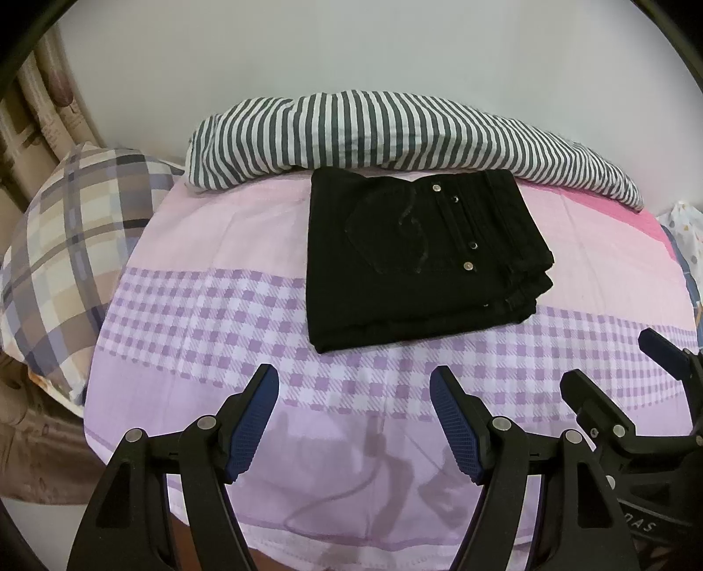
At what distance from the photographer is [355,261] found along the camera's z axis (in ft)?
0.86

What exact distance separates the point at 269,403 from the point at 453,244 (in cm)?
24.0

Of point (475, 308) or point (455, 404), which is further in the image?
point (475, 308)

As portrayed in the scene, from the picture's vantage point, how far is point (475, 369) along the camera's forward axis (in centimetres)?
23.6

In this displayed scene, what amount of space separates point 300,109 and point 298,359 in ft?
1.12

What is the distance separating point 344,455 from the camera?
0.663 feet

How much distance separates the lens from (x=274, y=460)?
0.20 metres

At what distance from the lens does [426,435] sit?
20.8cm

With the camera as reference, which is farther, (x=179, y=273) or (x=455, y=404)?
(x=179, y=273)

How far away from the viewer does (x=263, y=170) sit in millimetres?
357

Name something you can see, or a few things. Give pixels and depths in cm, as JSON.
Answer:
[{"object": "checked sheet", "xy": [210, 308], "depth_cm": 27.2}, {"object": "black pants", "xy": [413, 259], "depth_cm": 26.5}, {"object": "striped pillow", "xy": [396, 132], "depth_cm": 31.9}]

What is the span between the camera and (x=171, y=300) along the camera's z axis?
27.9 centimetres

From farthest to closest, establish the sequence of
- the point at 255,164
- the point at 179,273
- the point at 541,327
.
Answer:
the point at 255,164, the point at 179,273, the point at 541,327

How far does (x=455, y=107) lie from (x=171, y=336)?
54.2cm

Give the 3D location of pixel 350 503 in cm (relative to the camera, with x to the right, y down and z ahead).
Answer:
(-0.2, 17.4, 17.9)

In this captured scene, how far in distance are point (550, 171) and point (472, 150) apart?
17.2 centimetres

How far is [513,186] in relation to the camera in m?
0.26

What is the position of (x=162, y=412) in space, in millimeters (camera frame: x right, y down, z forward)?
(-200, 121, 213)
